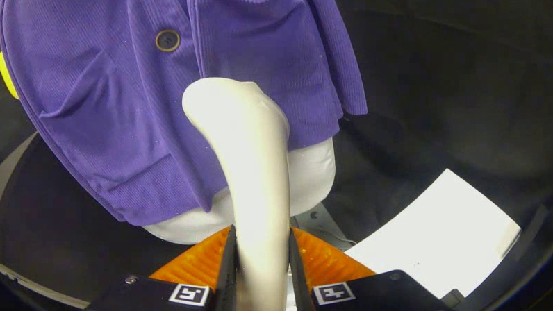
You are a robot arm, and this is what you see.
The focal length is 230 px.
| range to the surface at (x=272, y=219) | 12.4 cm |
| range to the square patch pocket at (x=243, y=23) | 16.3 cm |
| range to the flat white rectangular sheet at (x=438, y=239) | 32.3 cm |
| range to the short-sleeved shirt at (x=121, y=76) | 16.2 cm |
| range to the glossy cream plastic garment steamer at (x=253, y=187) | 12.6 cm |
